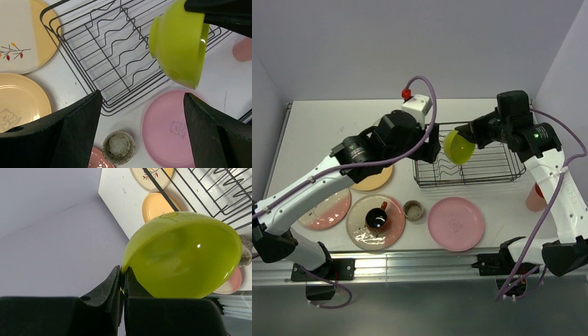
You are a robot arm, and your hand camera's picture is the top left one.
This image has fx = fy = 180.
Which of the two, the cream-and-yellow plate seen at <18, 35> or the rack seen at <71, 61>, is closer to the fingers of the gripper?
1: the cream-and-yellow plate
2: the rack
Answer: 2
